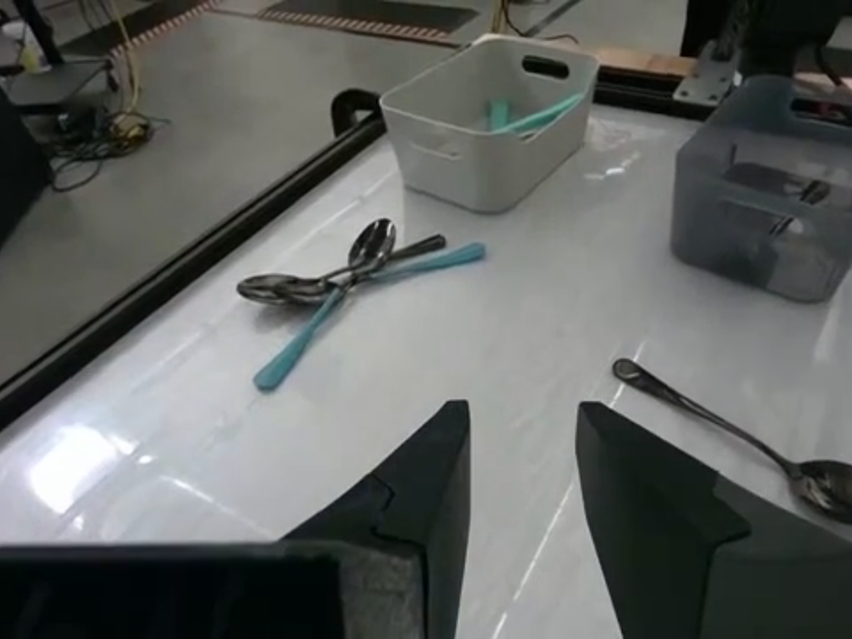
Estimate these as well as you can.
1. Sliding the teal handle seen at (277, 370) straight sideways out of the frame, which way is the longer trip, left or right?
Right
2. To line up the gripper with the teal handle, which way, right or left, should the teal handle be moved in the camera's view?
Right
